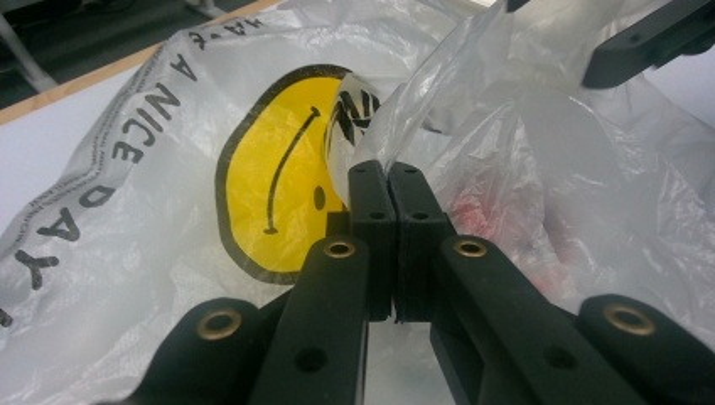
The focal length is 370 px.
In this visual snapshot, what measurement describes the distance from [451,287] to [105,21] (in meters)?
2.151

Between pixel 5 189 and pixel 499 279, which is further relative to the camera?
pixel 5 189

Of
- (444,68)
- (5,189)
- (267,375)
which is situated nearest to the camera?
(267,375)

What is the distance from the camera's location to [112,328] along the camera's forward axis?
0.168 meters

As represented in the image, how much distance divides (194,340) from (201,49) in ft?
0.580

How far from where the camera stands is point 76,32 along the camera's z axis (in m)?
1.582

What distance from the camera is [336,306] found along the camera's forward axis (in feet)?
0.202

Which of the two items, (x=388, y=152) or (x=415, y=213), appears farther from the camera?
(x=388, y=152)

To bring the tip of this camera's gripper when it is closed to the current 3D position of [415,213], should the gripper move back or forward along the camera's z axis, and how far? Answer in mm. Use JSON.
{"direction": "back", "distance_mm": 27}

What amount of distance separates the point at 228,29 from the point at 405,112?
118mm

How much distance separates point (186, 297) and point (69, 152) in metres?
0.182

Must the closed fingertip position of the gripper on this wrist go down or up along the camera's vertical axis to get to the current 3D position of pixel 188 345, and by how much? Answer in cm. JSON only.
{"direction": "down", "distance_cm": 2.0}

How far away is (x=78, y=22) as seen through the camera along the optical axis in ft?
5.364

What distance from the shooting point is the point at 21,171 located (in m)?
0.255

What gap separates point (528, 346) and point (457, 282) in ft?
0.058

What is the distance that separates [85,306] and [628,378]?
0.663 feet

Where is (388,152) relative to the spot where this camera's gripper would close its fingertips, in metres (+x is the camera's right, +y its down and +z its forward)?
(0.001, -0.020, 0.023)

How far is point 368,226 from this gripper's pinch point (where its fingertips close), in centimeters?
3.1

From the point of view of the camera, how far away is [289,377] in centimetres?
4.9

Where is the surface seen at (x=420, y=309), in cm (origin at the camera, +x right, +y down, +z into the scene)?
(1.5, 2.5, 8.6)

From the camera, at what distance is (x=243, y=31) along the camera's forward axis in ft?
0.652

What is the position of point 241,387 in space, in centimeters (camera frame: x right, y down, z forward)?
(-1.7, 2.6, 5.2)

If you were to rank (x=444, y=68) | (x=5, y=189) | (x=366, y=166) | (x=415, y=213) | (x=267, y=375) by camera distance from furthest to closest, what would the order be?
(x=5, y=189) > (x=444, y=68) > (x=366, y=166) > (x=415, y=213) > (x=267, y=375)

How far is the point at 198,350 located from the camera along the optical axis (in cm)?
5.4

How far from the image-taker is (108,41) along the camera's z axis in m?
1.564

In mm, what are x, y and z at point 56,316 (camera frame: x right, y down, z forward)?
(-136, 51, 164)

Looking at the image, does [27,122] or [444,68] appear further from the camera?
[27,122]
